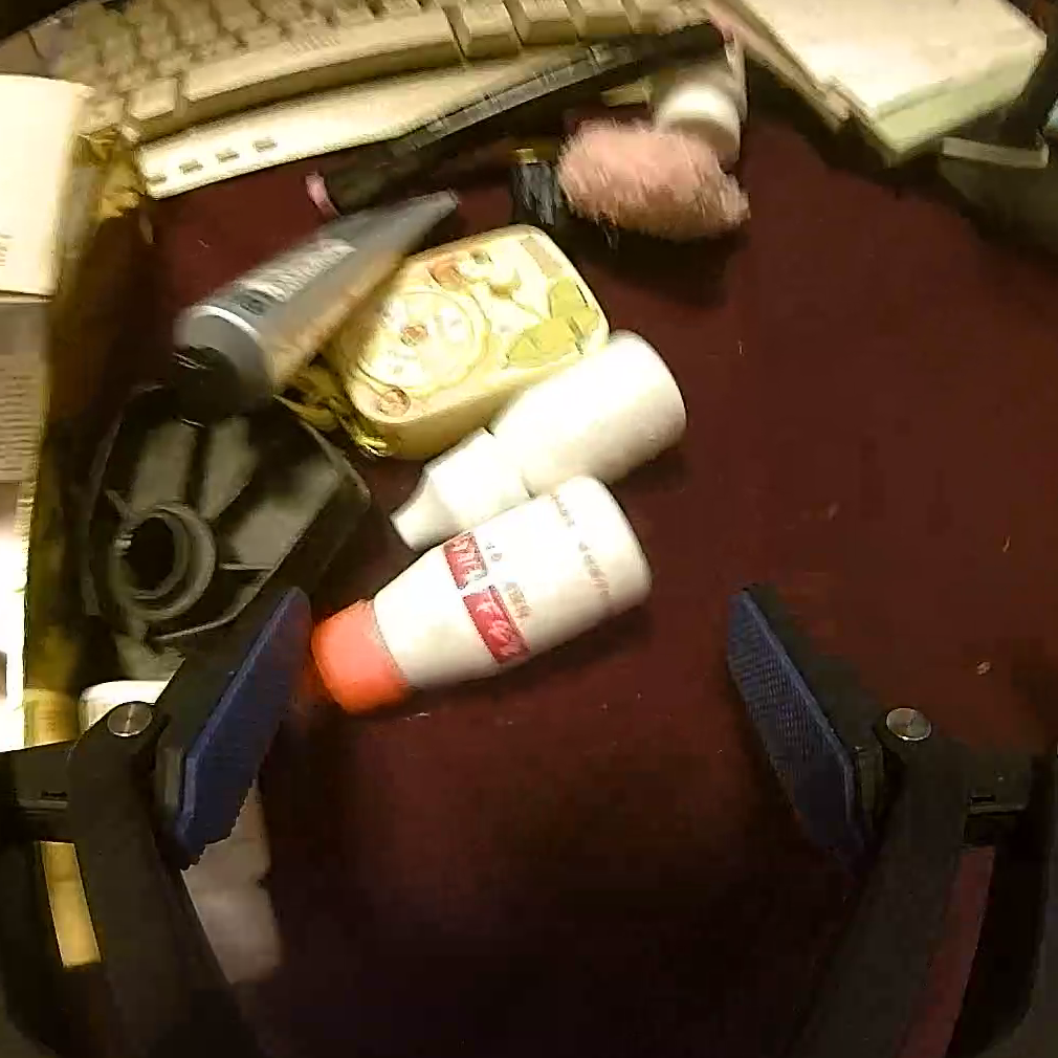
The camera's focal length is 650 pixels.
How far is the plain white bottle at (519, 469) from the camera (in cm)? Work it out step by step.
Physical span ≈ 6.5 cm
Edges: (406, 543), (670, 372)
Span in pixels = sqrt((670 - 406)^2 + (543 - 372)^2) = 315 px
Distance = focal length * physical span / span in pixels = 650 * 6.5 / 315 = 13.4 cm
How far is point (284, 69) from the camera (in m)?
0.199
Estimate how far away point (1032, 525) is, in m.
0.138
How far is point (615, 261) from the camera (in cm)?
17.9
